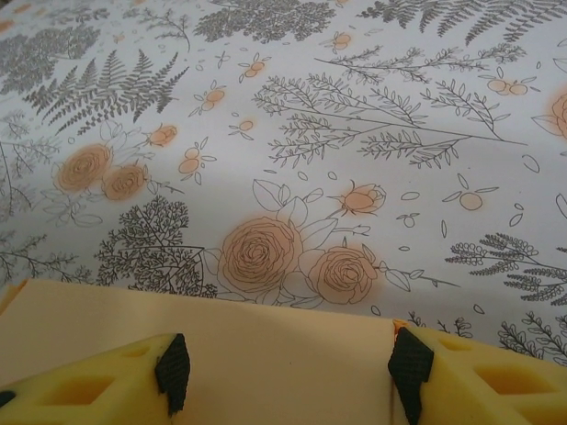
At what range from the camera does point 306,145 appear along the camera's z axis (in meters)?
0.199

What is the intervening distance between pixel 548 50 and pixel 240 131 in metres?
0.179

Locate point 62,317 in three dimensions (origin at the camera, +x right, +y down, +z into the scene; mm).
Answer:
(-81, 38, 130)

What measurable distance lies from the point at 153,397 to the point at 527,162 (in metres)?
0.174

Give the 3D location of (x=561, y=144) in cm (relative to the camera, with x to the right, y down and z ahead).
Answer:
(12.7, -3.1, 16.0)

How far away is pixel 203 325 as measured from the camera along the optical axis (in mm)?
111

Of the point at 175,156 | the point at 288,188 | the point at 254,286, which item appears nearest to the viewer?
the point at 254,286

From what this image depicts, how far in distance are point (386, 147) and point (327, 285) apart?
0.080 meters

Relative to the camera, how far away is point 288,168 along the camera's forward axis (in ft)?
0.636

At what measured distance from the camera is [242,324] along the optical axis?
0.357 ft

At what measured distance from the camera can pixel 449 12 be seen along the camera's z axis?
0.232 m

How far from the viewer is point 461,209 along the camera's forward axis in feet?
0.510

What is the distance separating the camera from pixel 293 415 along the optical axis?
92 mm

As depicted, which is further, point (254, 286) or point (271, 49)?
point (271, 49)

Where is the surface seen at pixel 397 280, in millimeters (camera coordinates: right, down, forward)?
(47, 28, 146)

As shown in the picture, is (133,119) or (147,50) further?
(147,50)

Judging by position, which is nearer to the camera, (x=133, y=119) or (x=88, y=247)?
(x=88, y=247)

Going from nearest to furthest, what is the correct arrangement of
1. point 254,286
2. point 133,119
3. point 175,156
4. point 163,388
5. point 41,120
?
point 163,388 → point 254,286 → point 175,156 → point 133,119 → point 41,120

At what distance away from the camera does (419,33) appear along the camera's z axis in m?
0.228

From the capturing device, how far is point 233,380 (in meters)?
0.100

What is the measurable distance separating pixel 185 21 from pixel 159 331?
0.295 metres

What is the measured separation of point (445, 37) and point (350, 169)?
4.57 inches

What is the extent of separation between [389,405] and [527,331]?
2.70 inches
